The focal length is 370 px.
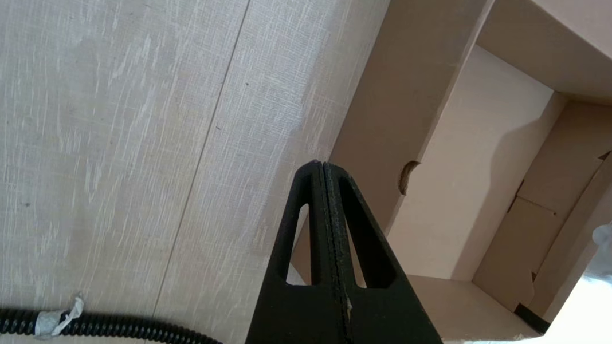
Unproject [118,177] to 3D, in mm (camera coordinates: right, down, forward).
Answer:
(-172, 5, 332)

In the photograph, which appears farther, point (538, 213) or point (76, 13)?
point (538, 213)

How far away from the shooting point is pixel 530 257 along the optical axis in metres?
0.505

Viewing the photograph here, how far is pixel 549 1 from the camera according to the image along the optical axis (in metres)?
0.294

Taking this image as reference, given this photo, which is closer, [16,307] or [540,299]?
[16,307]

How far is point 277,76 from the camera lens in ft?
1.169

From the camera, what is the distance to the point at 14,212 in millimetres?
310

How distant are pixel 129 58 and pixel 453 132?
1.197ft

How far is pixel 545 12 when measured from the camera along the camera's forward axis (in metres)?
0.302

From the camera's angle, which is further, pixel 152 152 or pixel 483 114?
pixel 483 114

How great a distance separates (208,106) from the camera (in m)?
0.342

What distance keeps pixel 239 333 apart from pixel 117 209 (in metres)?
0.218

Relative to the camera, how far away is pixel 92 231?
0.339m

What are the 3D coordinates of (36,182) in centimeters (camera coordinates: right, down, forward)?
(-23.3, 0.9, 30.9)

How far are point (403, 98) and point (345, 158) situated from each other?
86 mm

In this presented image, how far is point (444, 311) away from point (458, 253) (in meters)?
0.126

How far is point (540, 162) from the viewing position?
1.703ft

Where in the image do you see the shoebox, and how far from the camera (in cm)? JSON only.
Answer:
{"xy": [473, 163], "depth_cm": 49.2}
